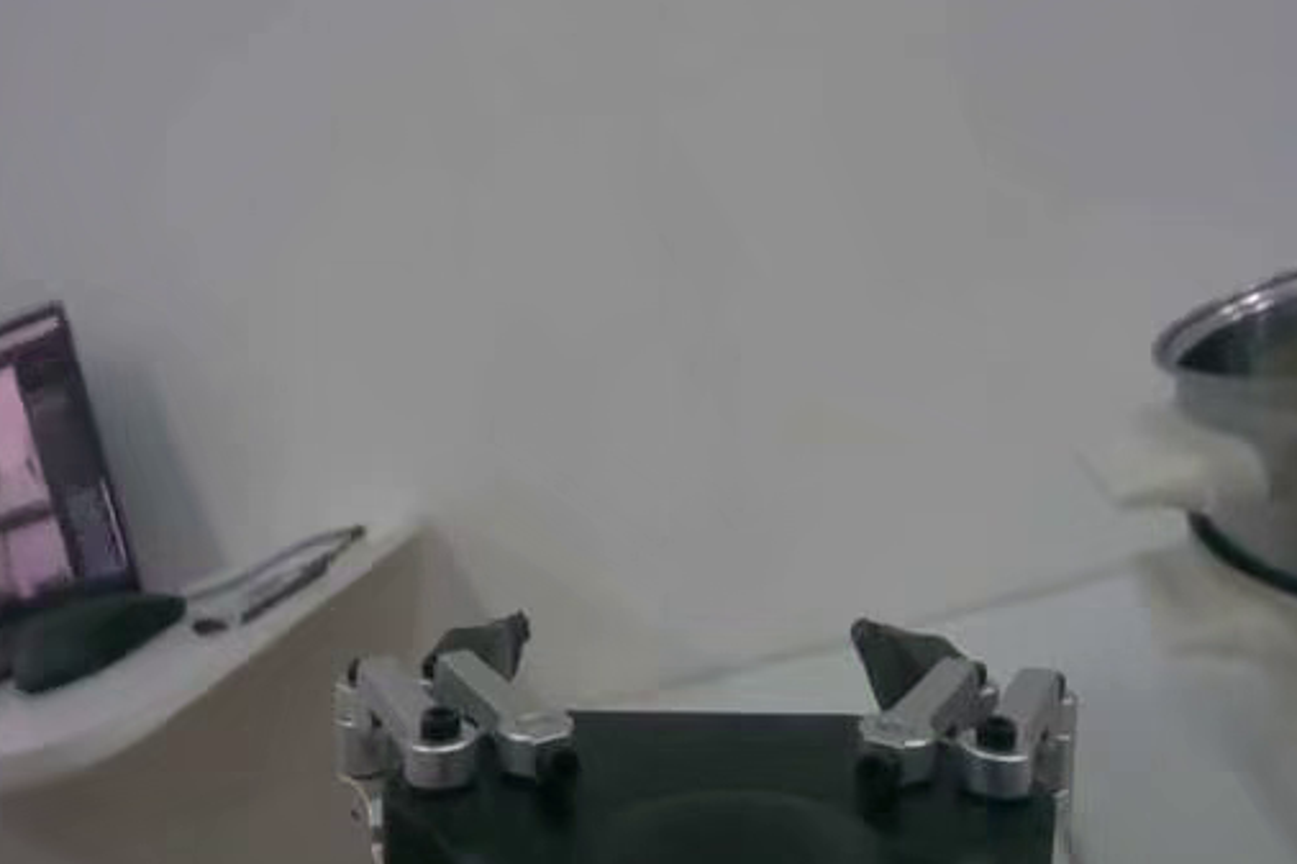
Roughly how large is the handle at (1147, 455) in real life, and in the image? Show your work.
Actual span ≈ 6.3 cm
Opposite edges: (1083, 451), (1262, 464)
Span in pixels = √((1262 - 1083)² + (464 - 451)²) = 179 px
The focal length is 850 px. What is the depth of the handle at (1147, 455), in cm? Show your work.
Depth = focal length · actual span / span in pixels = 850 · 6.3 / 179 = 29.9 cm
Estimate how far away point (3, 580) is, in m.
0.71
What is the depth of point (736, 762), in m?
0.16
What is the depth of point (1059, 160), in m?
0.59
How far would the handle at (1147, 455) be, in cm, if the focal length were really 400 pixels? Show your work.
Depth = focal length · actual span / span in pixels = 400 · 6.3 / 179 = 14.1 cm
